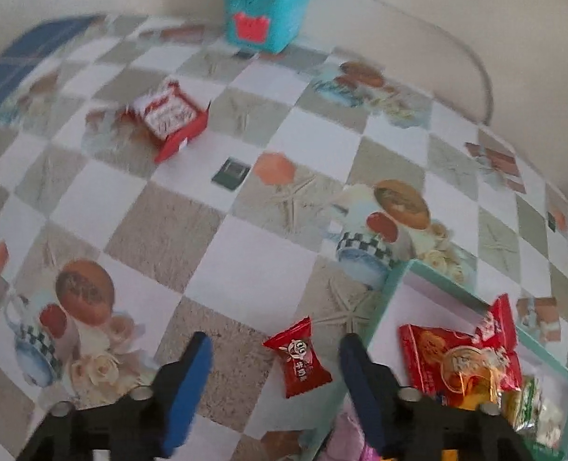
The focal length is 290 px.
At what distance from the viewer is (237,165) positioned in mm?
208

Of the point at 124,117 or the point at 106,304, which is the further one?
the point at 124,117

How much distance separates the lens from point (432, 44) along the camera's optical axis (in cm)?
25.5

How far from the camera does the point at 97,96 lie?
22.7 centimetres

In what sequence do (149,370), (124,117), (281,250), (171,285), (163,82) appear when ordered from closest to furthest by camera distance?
1. (149,370)
2. (171,285)
3. (281,250)
4. (124,117)
5. (163,82)

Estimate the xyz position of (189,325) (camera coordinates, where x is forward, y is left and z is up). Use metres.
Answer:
(0.156, 0.056, -0.055)

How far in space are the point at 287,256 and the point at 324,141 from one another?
10.7cm

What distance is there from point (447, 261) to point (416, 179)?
7.6 cm

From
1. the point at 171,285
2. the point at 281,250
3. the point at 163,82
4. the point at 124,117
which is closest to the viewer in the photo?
the point at 171,285

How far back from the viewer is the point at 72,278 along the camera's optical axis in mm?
154

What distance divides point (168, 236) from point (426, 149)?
0.243 metres

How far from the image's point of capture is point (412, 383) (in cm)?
15.1

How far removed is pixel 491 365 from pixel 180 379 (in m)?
0.170

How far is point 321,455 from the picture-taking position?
108 mm

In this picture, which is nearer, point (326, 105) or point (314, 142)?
point (314, 142)

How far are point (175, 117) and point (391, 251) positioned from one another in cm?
18.3

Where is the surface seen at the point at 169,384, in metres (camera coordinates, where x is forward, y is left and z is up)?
(0.072, 0.034, -0.045)

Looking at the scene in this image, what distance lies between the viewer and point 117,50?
0.876 ft

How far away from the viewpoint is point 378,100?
0.273 meters

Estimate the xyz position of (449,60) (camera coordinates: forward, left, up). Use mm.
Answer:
(261, -199, 212)

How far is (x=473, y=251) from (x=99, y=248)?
0.291 meters

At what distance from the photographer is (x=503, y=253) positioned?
21.7 cm

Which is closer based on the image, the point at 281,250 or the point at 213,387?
the point at 213,387
